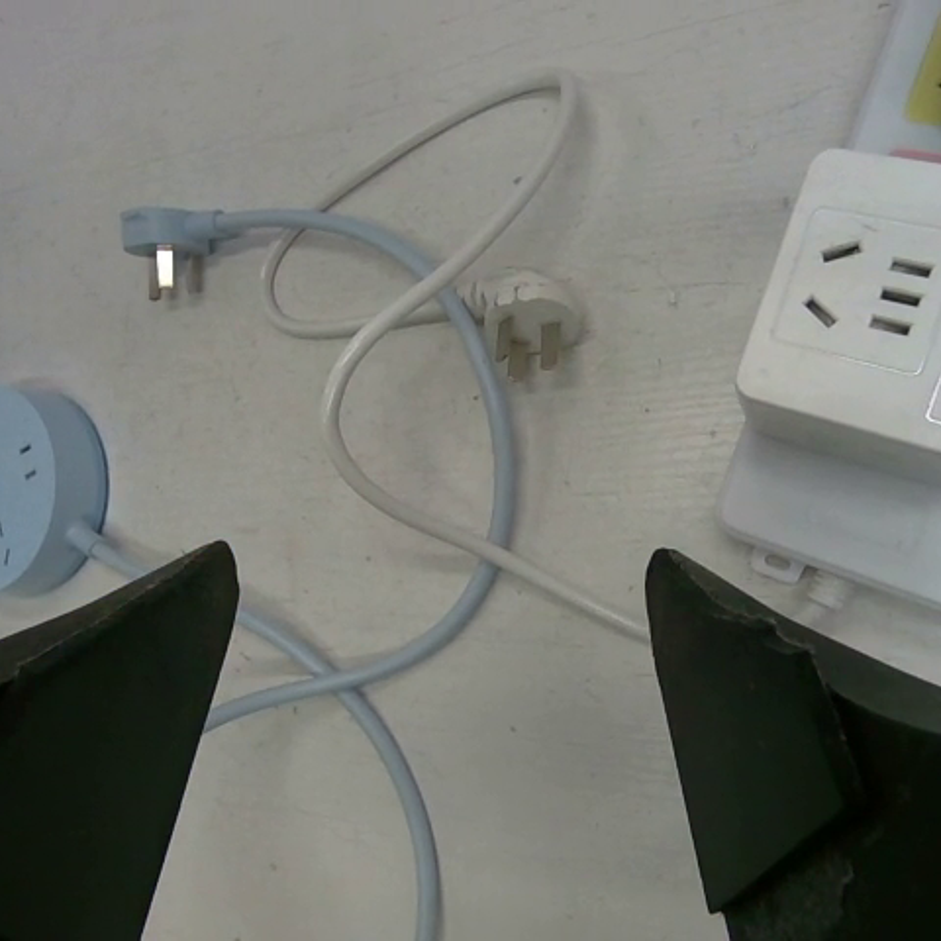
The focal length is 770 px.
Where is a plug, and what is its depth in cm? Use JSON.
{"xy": [534, 318], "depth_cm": 26.7}
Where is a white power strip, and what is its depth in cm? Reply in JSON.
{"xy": [916, 498], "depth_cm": 20.6}
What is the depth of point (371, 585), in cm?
30.7
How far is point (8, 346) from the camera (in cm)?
40.3
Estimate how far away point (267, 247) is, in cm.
34.0
